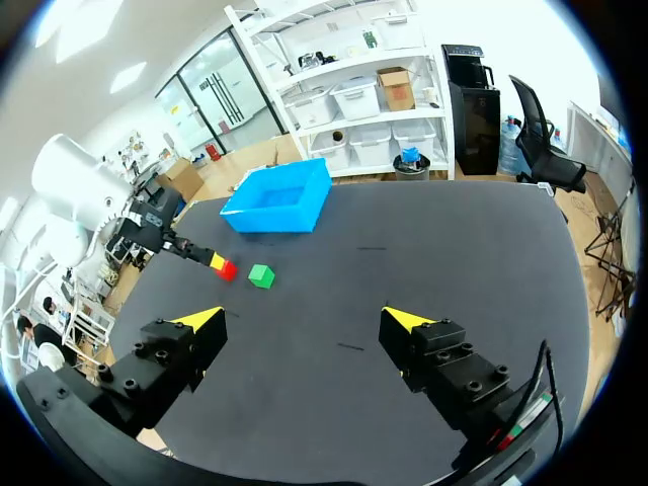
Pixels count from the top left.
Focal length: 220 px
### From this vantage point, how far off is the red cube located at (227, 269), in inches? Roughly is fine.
16in

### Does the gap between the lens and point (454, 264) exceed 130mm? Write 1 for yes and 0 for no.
1

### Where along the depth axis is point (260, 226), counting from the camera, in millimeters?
459mm

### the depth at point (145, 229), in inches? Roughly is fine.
10in

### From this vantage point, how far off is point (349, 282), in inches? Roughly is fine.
12in

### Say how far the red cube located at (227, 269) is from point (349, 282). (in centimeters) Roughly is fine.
24cm

